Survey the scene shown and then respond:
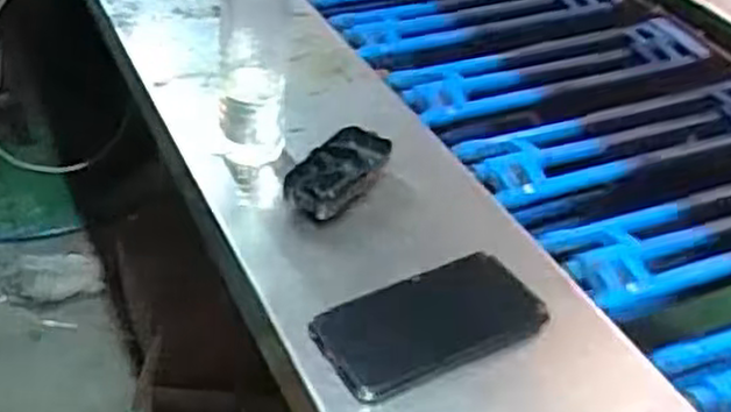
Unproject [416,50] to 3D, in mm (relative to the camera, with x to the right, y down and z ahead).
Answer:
(63, -199, 1096)

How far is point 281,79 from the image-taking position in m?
0.734

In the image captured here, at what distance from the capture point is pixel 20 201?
1.974m

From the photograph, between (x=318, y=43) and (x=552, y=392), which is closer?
(x=552, y=392)

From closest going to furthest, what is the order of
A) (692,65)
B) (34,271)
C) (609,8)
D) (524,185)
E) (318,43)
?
(524,185) → (318,43) → (692,65) → (609,8) → (34,271)

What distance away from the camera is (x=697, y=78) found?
106.9 cm

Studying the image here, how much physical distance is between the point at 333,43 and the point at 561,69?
11.30 inches

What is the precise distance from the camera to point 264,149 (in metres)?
0.768

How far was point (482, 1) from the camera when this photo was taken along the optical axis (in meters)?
1.195

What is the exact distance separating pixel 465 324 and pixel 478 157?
0.991ft

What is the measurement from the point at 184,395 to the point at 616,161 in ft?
2.951

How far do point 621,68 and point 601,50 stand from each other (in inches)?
1.64

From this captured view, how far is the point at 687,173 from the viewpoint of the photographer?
921 mm

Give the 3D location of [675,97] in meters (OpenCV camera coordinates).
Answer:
(0.357, -0.127, 1.032)

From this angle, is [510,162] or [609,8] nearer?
[510,162]

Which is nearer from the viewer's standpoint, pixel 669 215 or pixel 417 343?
pixel 417 343

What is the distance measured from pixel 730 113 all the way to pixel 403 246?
0.513m

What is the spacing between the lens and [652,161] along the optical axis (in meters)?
0.938

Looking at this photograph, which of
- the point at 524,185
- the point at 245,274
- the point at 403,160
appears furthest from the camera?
the point at 524,185

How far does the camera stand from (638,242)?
2.660ft

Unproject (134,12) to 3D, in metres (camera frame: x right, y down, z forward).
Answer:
(-0.298, -0.250, 1.063)

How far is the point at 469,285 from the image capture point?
663 millimetres

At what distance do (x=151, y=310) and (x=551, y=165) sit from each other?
2.659 ft
